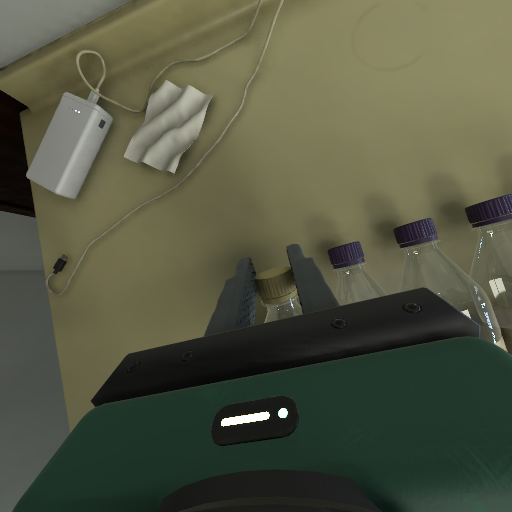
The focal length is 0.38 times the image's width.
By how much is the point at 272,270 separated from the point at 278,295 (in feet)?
0.087

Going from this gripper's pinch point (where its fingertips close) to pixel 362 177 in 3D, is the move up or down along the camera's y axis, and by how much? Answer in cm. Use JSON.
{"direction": "up", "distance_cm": 9.7}

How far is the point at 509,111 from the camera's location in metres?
0.223

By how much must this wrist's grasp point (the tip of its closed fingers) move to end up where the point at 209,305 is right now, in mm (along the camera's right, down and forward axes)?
(-72, 55, 80)

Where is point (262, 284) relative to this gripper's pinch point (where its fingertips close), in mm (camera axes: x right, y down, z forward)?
(-9, 15, -24)

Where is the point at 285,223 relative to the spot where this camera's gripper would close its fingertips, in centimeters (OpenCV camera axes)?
(2.2, -4.6, 7.0)

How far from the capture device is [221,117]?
0.278 meters

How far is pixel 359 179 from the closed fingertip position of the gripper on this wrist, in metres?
0.153

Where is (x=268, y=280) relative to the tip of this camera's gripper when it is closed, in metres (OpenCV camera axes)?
(-0.004, 0.012, -0.028)

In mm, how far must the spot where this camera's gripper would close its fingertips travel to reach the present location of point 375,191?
156

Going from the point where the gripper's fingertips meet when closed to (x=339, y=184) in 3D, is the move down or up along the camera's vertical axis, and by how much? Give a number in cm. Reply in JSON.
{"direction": "up", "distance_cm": 9.0}

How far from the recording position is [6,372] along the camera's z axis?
3.241ft

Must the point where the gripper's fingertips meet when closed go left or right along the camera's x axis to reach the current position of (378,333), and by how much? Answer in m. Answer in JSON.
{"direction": "right", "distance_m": 0.019}

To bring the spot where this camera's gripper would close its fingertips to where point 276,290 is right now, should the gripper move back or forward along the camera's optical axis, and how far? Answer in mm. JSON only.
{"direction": "back", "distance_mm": 28}

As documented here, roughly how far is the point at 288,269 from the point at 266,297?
0.027 meters

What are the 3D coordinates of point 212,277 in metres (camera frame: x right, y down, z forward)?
(-0.055, 0.027, 0.267)

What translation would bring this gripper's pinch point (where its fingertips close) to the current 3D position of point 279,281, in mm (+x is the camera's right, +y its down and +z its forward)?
(4, 12, -29)

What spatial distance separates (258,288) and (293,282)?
0.028 m

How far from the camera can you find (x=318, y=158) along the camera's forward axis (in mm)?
254

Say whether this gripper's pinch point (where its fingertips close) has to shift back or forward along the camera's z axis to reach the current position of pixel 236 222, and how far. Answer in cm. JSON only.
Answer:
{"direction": "forward", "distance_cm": 8.1}
